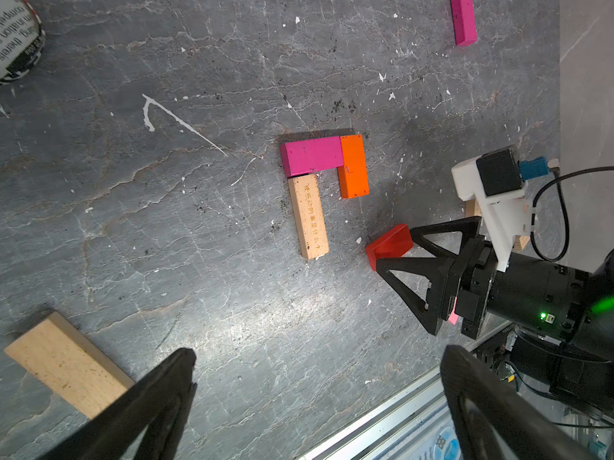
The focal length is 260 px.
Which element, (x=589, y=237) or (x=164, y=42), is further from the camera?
(x=589, y=237)

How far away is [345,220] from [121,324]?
0.691ft

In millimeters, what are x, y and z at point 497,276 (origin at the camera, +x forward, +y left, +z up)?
(218, -166, -38)

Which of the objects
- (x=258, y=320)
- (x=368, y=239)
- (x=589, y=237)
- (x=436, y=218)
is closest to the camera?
(x=258, y=320)

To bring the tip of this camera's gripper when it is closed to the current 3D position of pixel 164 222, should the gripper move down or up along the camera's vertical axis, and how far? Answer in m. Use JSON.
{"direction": "up", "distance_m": 0.052}

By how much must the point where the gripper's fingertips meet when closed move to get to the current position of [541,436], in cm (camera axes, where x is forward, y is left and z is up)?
(-4.1, -4.7, 0.4)

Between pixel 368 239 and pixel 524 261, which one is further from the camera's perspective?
pixel 368 239

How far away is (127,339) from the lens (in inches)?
7.95

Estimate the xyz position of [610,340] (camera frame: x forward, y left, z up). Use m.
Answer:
(0.172, -0.212, -0.072)

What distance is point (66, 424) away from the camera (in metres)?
0.190

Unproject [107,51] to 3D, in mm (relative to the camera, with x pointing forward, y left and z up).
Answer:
(182, 139, 117)

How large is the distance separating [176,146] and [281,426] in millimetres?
264

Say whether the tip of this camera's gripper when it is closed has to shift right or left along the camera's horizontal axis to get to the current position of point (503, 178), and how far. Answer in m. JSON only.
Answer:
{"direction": "right", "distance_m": 0.148}

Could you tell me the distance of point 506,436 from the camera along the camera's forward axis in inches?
2.52

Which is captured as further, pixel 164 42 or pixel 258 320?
pixel 258 320

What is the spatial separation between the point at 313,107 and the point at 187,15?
0.121m

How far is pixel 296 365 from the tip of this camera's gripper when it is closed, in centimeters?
19.0

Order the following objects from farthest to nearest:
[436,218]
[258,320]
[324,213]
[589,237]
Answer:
[589,237], [436,218], [324,213], [258,320]

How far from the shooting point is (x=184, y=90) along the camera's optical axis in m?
0.205

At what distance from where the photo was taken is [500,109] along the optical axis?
41.1cm

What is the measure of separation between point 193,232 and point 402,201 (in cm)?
24.1

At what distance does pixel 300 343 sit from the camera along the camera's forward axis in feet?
0.882

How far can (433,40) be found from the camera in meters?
0.327

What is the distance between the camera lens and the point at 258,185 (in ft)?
0.776

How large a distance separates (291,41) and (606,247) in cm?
77.7

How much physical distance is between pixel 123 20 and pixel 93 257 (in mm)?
159

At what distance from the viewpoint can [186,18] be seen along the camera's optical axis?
0.659 feet
